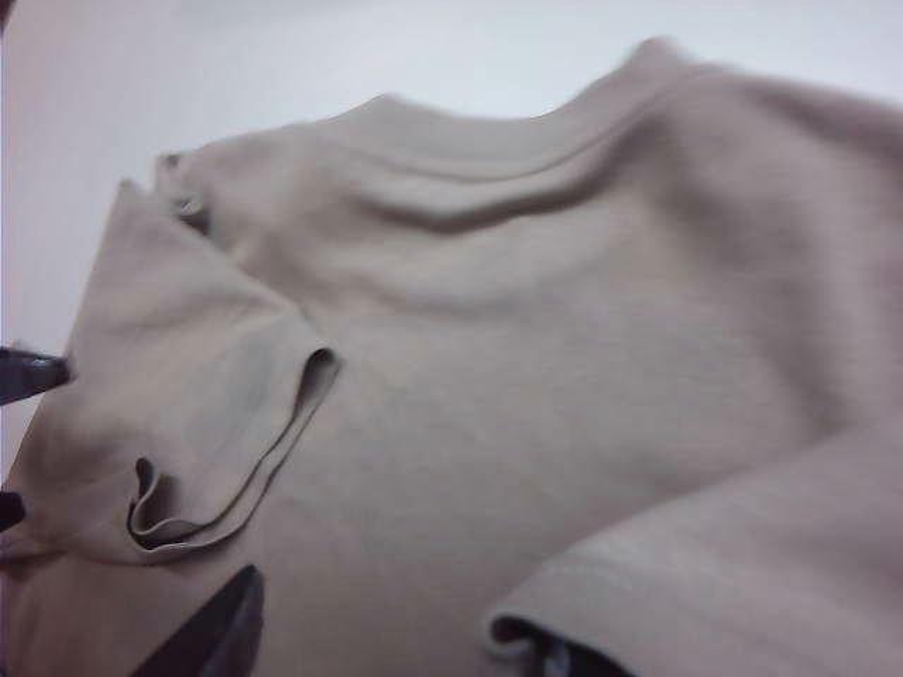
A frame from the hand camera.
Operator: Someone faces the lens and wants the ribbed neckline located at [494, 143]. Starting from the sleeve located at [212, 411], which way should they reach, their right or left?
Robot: left
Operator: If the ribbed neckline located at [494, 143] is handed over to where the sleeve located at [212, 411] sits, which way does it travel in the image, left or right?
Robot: left
